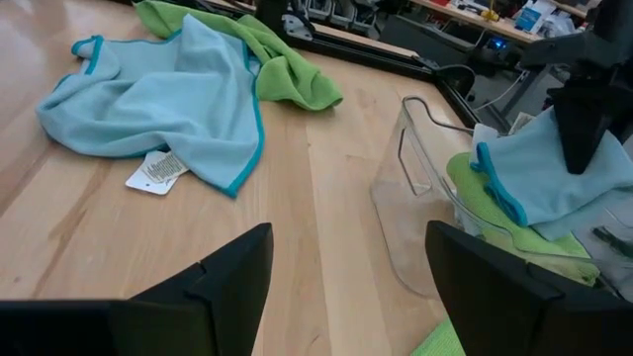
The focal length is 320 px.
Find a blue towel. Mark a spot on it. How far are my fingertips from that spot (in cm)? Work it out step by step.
Where the fingertips would meet: at (349, 234), depth ≈ 10.9 cm
Blue towel: at (154, 95), depth ≈ 34.5 cm
Forward = object depth − fingertip depth = 34.5 − 10.9 = 23.6 cm
Right of the fingertips ≈ -18.8 cm
Down from the fingertips ≈ -11.0 cm
Distance = √(forward² + right² + down²) = √(23.6² + (-18.8)² + (-11.0)²) = 32.1 cm
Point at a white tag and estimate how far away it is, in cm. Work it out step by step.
Position in the image: (163, 168)
Edge pixels: (151, 179), (174, 155)
Size in the image = √((174 − 151)² + (179 − 155)²) = 33 px
Real size ≈ 2.9 cm
Distance = focal length × real size / size in the image = 320 × 2.9 / 33 = 28.1 cm
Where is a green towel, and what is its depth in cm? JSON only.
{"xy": [291, 79], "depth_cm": 44.8}
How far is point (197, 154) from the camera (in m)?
0.300
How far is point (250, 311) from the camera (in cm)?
8.1
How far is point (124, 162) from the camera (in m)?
0.289
